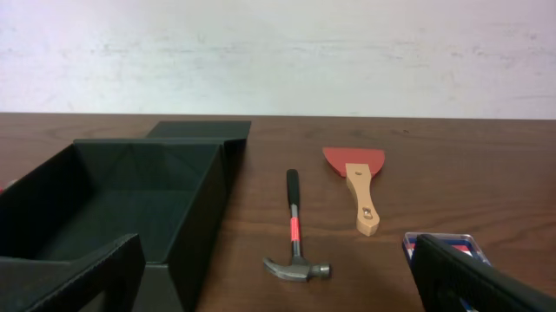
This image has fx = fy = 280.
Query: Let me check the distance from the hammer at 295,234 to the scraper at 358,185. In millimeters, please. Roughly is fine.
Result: 114mm
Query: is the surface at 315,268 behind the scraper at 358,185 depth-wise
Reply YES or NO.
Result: NO
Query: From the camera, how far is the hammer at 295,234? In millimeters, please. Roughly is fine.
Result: 312mm
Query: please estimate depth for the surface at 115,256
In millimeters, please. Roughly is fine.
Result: 80mm
